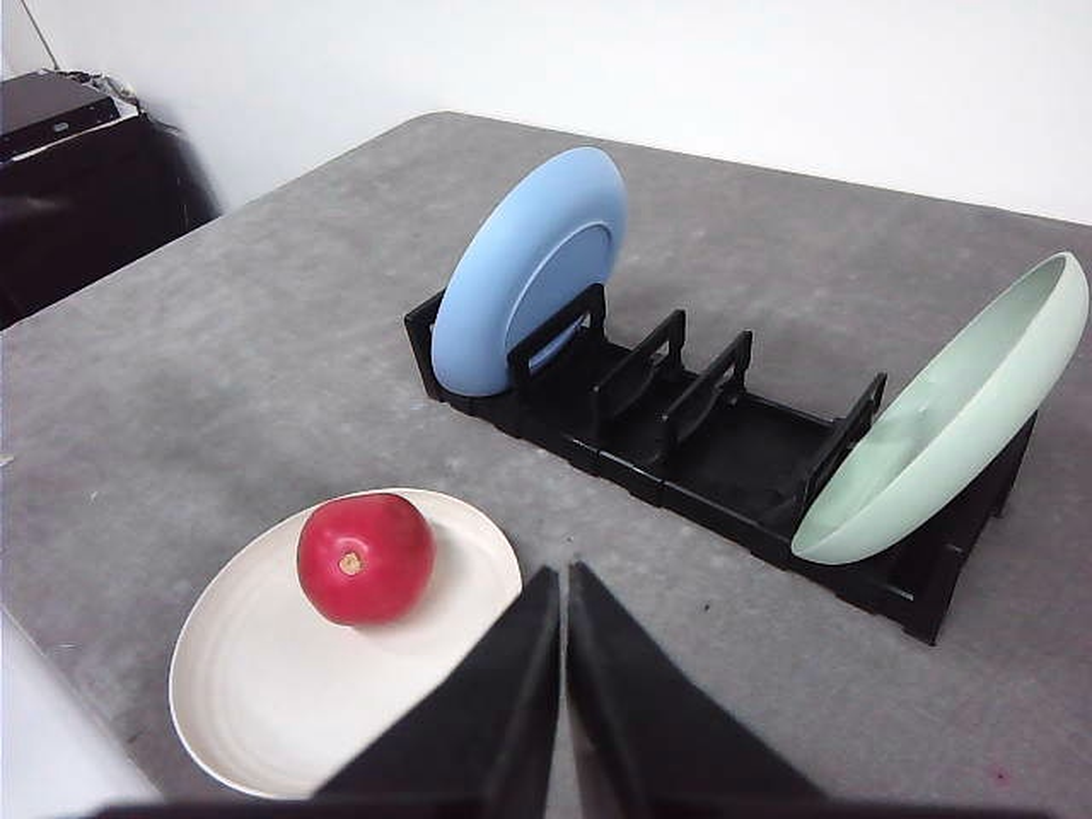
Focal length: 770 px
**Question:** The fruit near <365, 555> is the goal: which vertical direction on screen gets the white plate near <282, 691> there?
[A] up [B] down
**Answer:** [A] up

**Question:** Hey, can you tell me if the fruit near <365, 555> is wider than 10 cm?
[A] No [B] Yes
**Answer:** [A] No

